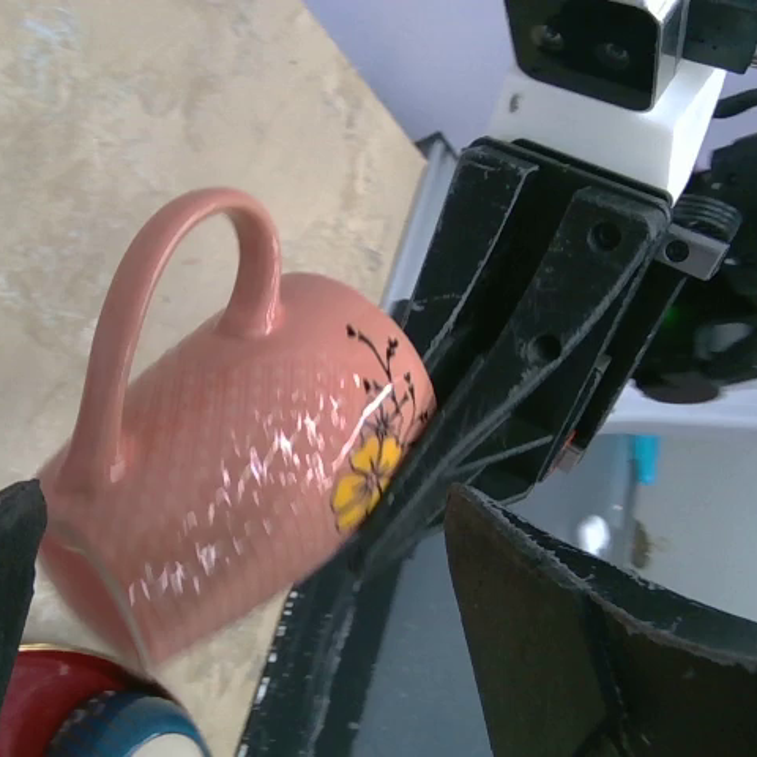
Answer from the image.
The estimated width of the glossy pink mug at pixel (216, 477) is 11 centimetres.
